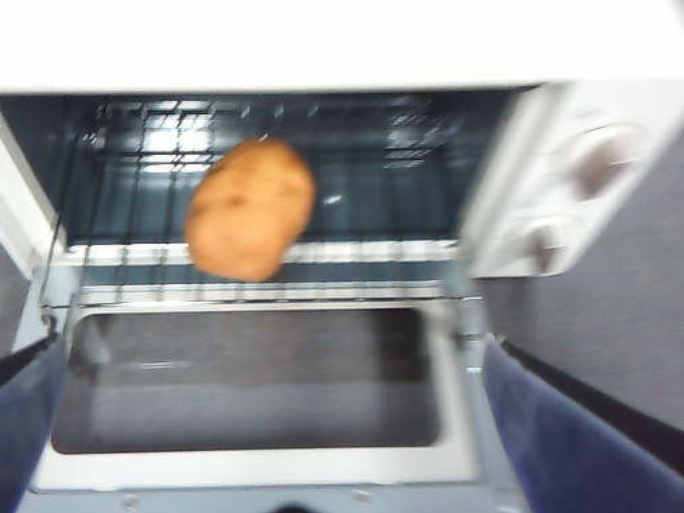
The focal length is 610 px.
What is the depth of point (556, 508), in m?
0.099
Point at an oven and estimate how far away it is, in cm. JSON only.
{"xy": [198, 381], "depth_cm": 39.6}
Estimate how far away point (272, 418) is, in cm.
38.3
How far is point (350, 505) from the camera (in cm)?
35.5
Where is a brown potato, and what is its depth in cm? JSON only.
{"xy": [252, 203], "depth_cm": 31.5}
